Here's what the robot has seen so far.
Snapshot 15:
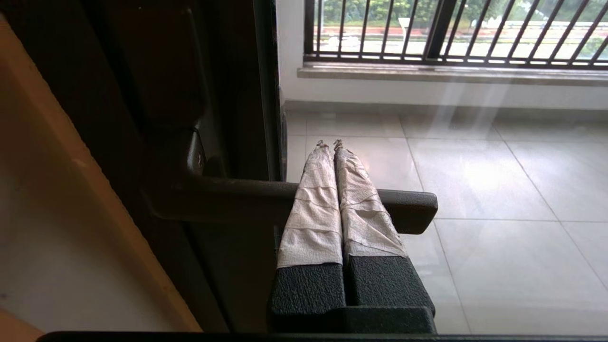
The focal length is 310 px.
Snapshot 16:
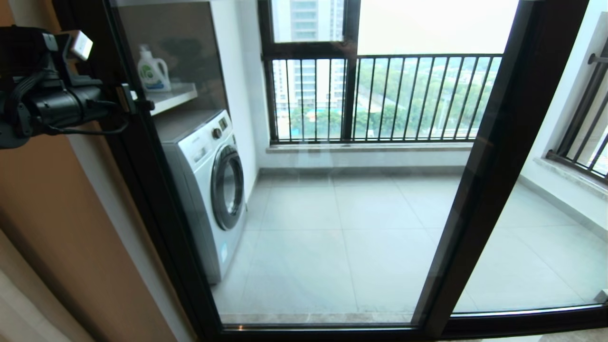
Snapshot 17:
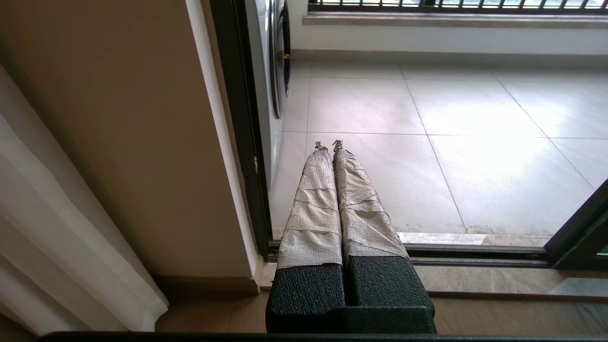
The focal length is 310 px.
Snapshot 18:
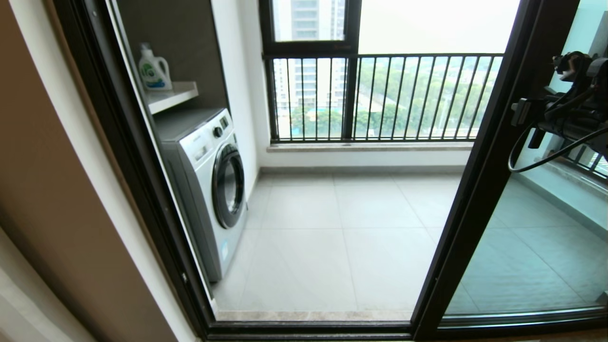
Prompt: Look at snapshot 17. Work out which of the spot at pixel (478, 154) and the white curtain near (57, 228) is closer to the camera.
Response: the white curtain near (57, 228)

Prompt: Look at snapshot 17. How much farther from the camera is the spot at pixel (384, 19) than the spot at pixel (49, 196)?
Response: around 1.40 metres

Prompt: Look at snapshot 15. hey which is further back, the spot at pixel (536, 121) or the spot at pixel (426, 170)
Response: the spot at pixel (536, 121)

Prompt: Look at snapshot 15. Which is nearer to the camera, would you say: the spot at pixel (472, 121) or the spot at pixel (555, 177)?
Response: the spot at pixel (555, 177)

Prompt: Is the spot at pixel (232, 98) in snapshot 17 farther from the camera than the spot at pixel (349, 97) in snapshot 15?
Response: no

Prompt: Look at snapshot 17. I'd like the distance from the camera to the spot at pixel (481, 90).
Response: around 1.82 metres

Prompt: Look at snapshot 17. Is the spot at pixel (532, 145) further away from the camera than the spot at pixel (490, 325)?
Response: yes

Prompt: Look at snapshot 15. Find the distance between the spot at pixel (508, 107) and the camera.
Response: around 1.98 metres

